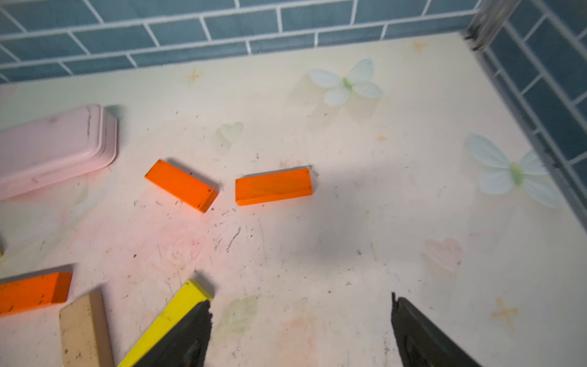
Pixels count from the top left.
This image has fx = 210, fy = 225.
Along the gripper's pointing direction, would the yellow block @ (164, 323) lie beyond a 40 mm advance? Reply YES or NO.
YES
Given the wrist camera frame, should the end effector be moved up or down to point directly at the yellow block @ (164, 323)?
down
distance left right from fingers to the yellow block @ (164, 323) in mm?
125 mm to the left
